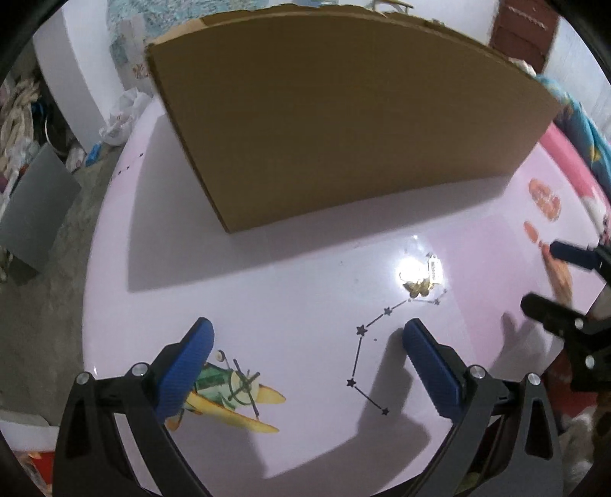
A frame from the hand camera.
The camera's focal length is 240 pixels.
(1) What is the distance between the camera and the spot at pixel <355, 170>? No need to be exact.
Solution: Roughly 12 centimetres from the viewpoint.
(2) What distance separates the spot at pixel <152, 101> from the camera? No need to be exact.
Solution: The camera is 24 centimetres from the spot at pixel <152, 101>.
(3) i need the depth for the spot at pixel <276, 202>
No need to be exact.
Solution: Looks like 12 centimetres.
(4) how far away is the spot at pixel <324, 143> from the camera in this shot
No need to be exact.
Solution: Close to 9 centimetres.
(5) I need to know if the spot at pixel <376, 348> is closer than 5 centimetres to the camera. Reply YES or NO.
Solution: NO
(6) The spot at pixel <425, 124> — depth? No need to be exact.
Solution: Approximately 9 centimetres.
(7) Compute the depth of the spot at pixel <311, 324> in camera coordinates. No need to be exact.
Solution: 11 centimetres from the camera.
